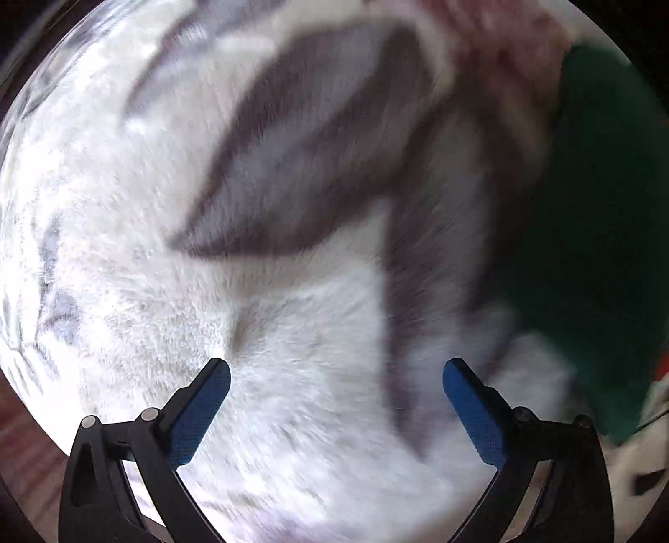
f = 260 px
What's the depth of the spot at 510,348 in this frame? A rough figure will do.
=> 167 mm
